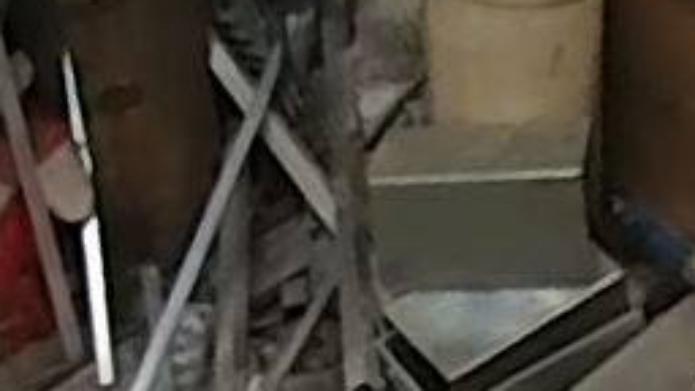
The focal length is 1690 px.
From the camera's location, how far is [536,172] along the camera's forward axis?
1750mm

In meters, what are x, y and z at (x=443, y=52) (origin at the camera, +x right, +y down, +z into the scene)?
(0.106, -0.157, 1.867)

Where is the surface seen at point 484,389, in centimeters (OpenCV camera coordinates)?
(13.7, 19.4, 168.8)

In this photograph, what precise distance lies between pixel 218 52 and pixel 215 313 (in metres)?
0.298

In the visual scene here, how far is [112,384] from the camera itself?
1.882m

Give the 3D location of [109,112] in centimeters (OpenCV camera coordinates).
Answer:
(-26.3, -9.2, 186.7)

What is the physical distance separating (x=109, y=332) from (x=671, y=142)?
665 mm

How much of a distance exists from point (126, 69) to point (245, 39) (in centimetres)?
16.7

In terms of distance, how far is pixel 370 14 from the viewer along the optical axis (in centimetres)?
208.2

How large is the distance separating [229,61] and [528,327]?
472 mm

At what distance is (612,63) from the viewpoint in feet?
6.052

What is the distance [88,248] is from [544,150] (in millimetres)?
535

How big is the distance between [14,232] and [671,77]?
747 mm

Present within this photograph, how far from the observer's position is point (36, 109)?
1.894 meters

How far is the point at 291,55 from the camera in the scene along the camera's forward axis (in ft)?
6.571

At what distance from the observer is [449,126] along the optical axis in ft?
5.898

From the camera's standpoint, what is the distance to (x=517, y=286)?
1783mm

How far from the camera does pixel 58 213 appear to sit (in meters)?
1.904
